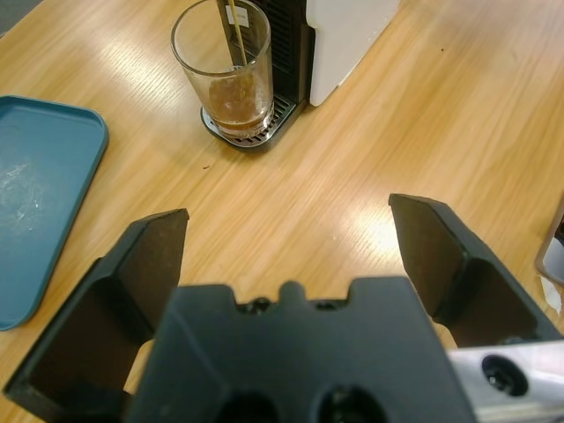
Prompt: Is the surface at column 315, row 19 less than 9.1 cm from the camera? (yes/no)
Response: no

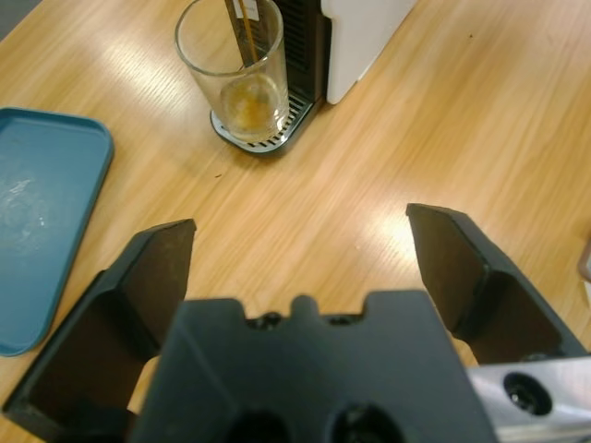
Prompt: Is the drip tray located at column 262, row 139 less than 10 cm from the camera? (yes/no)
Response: no

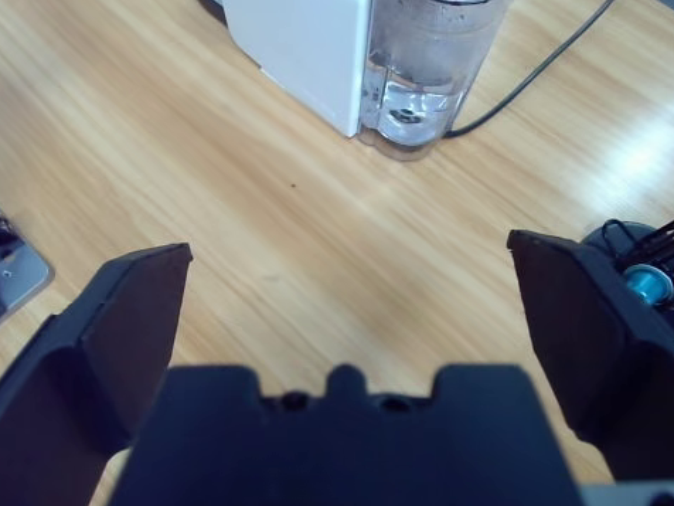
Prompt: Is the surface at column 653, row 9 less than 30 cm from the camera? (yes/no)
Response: no

